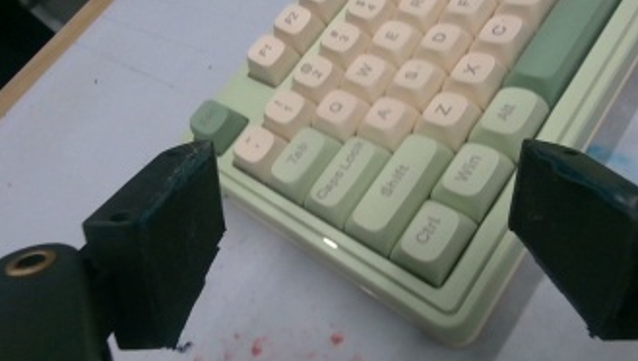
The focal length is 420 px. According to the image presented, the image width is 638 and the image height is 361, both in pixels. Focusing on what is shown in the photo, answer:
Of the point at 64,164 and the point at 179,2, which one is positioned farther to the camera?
the point at 179,2

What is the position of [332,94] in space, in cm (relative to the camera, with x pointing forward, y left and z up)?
(16.2, -0.5, 3.3)

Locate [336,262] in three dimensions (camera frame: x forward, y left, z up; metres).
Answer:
(0.139, -0.006, -0.027)

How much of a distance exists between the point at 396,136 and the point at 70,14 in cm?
162.6

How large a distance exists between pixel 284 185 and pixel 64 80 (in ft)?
0.874

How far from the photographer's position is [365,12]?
174 mm

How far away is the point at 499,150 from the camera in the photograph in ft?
0.421

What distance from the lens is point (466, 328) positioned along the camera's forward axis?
0.118 metres

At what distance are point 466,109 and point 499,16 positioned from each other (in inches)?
1.67

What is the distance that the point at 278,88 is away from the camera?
182mm

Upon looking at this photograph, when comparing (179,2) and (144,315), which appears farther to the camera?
(179,2)

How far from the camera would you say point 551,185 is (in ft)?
0.284

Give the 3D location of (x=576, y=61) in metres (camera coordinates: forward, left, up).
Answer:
(0.136, -0.086, 0.040)

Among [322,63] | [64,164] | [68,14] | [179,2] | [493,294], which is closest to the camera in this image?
[493,294]

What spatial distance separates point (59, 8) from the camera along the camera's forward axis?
4.641 ft

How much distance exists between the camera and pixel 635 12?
138 mm

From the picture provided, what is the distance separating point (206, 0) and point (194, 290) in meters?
0.268

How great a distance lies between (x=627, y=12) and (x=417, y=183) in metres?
0.095

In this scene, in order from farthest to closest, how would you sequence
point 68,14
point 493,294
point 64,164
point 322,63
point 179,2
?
point 68,14
point 179,2
point 64,164
point 322,63
point 493,294

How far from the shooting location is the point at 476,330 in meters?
0.122

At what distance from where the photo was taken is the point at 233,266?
0.181 m

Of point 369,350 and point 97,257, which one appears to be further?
point 369,350

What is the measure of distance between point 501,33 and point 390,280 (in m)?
0.094
